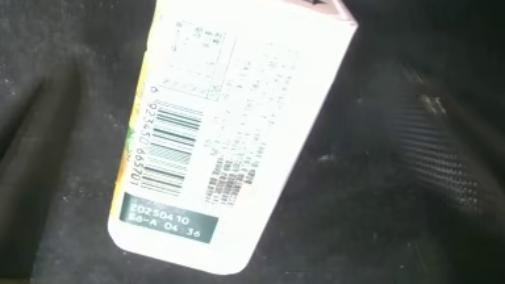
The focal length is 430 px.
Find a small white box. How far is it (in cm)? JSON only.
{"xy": [232, 109], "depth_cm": 9.6}
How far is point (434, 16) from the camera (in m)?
0.121
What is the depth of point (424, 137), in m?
0.109
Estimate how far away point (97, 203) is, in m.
0.160
